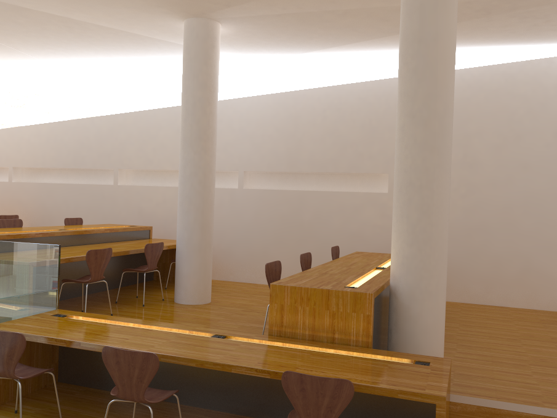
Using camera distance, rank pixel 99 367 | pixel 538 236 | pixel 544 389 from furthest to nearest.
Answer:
pixel 538 236 → pixel 99 367 → pixel 544 389

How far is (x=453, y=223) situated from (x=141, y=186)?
4734 mm

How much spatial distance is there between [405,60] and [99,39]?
4.87 m

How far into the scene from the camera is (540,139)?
672 centimetres

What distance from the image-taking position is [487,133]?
6925mm

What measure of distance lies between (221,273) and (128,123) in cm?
285

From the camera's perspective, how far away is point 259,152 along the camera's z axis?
313 inches

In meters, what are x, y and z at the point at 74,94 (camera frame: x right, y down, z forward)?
(-3.45, -1.94, 9.22)

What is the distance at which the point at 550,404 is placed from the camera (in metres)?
3.45

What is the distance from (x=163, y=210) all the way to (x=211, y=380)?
4749mm

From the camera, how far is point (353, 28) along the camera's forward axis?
623 cm

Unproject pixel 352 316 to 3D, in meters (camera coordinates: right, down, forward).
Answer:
(0.51, 0.75, 3.81)

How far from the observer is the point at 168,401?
4.23m

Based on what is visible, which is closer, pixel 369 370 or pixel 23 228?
pixel 369 370

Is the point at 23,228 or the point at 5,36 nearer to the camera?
the point at 23,228

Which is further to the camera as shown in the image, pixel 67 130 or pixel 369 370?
pixel 67 130

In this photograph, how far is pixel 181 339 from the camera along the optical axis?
12.4ft

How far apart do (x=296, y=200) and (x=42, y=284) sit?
3.92m

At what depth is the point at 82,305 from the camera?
18.3ft

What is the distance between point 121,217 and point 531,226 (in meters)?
5.99

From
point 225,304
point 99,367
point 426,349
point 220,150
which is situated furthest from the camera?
point 220,150

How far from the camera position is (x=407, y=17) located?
4.15m

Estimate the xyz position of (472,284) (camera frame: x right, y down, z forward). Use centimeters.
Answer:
(248, 97, 698)
